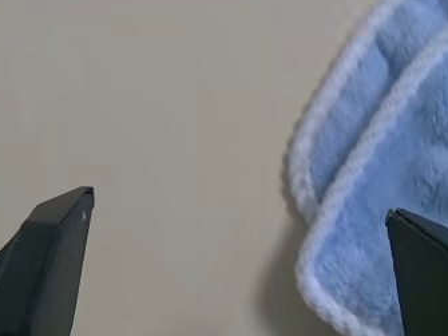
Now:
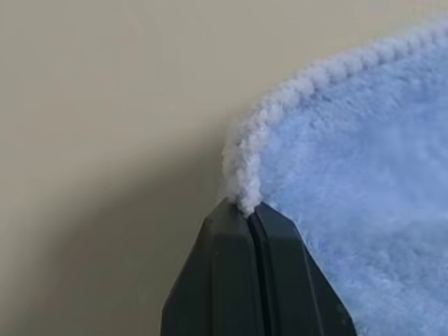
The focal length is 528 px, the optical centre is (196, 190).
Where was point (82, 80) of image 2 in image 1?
[138, 96]
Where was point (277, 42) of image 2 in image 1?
[287, 6]
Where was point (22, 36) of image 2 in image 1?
[83, 77]
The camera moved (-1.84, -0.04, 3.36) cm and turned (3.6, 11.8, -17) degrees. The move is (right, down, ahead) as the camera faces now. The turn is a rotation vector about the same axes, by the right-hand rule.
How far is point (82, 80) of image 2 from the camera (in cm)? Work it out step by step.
Same point in image 1: (138, 96)
Lens distortion: small
Without the rotation = (138, 96) rotated by (-3.6, -11.8, 17) degrees = (53, 97)
Parallax in x = 53 - 82 = -29 px
Pixels from centre = 53 - 196 = -143 px
Depth = (focal length * move right - pixels from centre * move ahead) / parallax = (528 * (-1.84) - (-143) * 3.36) / (-29) = (-971.52 - (-480.48)) / (-29) = -491.04 / (-29) = 16.9 cm
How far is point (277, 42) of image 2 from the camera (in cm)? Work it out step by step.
Same point in image 1: (287, 6)
Lens distortion: small
Without the rotation = (287, 6) rotated by (-3.6, -11.8, 17) degrees = (221, 63)
Parallax in x = 221 - 277 = -56 px
Pixels from centre = 221 - 196 = 25 px
Depth = (focal length * move right - pixels from centre * move ahead) / parallax = (528 * (-1.84) - 25 * 3.36) / (-56) = (-971.52 - 84) / (-56) = -1055.52 / (-56) = 18.8 cm
